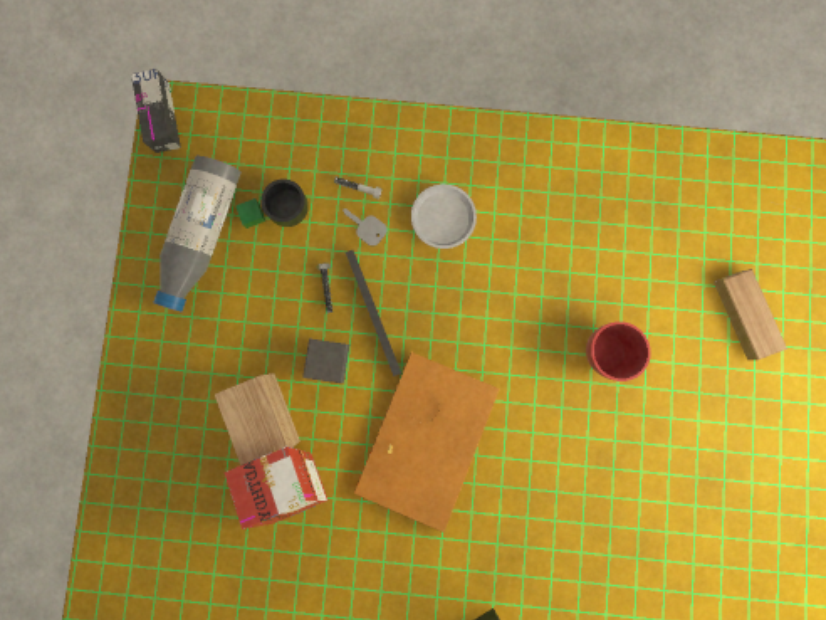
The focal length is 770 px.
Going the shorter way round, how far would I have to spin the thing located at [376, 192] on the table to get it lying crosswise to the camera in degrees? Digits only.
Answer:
17
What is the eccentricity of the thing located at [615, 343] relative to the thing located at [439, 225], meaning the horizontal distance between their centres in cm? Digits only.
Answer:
22
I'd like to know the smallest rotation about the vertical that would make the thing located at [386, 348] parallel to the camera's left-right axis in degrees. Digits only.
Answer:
68
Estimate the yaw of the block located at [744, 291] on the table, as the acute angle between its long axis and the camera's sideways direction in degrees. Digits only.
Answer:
70
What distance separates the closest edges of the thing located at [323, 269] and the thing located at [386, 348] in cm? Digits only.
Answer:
2
